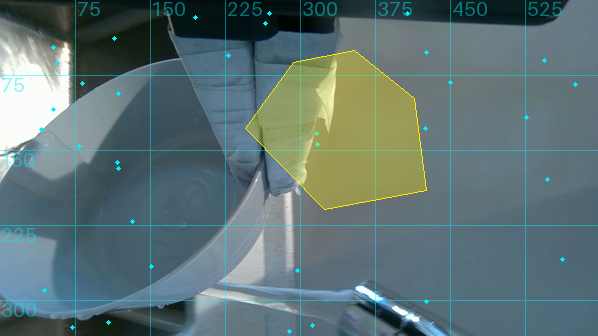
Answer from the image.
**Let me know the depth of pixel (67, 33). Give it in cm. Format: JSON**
{"result_cm": 43.5}

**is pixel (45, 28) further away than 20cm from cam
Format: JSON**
{"result": true}

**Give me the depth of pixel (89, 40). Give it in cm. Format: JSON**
{"result_cm": 44.5}

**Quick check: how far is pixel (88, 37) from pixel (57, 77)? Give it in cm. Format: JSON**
{"result_cm": 7.4}

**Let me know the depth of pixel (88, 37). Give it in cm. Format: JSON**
{"result_cm": 44.3}

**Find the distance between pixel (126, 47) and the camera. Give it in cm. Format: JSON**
{"result_cm": 43.8}

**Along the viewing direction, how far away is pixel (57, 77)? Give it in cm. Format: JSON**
{"result_cm": 42.4}

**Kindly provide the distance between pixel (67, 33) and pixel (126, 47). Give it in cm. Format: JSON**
{"result_cm": 8.7}

